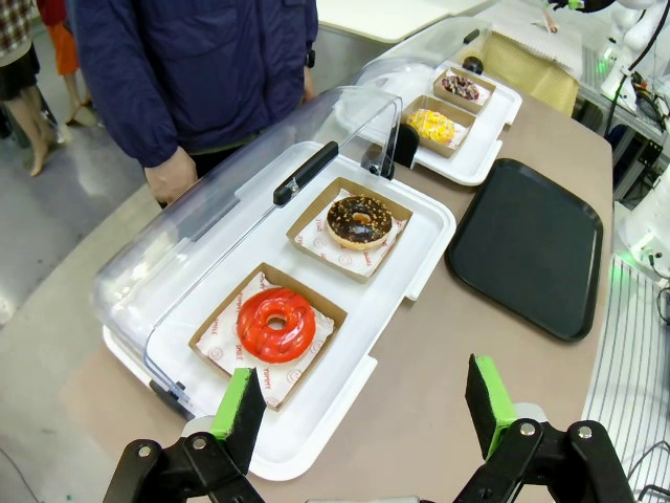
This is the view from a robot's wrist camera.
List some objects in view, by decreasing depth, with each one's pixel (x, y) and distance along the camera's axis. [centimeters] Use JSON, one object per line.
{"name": "brown cardboard tray", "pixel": [439, 91], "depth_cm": 79.8}
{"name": "chocolate donut", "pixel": [464, 87], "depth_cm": 79.4}
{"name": "brown cardboard tray", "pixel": [463, 117], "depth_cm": 74.1}
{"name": "clear plastic cover", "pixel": [453, 39], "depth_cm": 71.4}
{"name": "yellow topped donut", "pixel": [429, 124], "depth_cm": 68.7}
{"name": "white tray", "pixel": [472, 162], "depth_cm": 67.5}
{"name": "black serving tray", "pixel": [525, 242], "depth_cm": 58.4}
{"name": "brown cardboard tray", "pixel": [327, 196], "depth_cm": 56.5}
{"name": "chocolate donut", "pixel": [356, 222], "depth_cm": 53.1}
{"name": "red glazed donut", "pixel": [267, 344], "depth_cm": 40.6}
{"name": "white tray", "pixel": [290, 439], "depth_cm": 37.7}
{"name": "clear plastic cover", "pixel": [153, 277], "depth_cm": 29.3}

